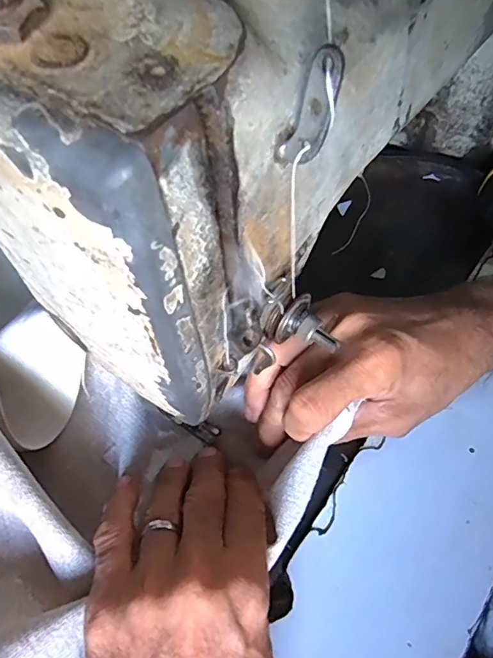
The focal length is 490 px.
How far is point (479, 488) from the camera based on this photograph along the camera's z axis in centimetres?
27.8

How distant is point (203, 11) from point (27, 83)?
40 mm

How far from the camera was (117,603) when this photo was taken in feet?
0.664

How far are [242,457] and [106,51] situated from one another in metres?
0.235

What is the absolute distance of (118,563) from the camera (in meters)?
0.221

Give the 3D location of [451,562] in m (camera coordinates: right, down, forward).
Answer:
(0.112, 0.127, 0.259)

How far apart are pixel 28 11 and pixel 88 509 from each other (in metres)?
0.252

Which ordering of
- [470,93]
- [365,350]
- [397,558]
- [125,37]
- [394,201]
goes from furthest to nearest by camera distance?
[394,201] → [470,93] → [397,558] → [365,350] → [125,37]

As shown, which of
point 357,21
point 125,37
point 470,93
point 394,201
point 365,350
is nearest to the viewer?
point 125,37

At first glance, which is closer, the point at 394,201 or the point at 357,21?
the point at 357,21

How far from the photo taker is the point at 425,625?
24.5cm

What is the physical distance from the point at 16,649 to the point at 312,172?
23.0 cm

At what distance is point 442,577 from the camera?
0.256m

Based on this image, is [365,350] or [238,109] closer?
[238,109]

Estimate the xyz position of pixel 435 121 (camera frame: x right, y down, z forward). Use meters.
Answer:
(0.142, -0.155, 0.364)

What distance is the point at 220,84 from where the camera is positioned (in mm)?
99

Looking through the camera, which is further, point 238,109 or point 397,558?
point 397,558

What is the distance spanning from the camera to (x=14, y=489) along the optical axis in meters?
0.250

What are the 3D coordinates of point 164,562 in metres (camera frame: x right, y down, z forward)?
(-0.035, 0.102, 0.216)

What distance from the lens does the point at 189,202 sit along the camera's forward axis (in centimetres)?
10.8

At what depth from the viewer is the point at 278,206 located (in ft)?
0.476

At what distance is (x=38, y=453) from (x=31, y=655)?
0.342ft

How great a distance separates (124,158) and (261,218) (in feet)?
0.188
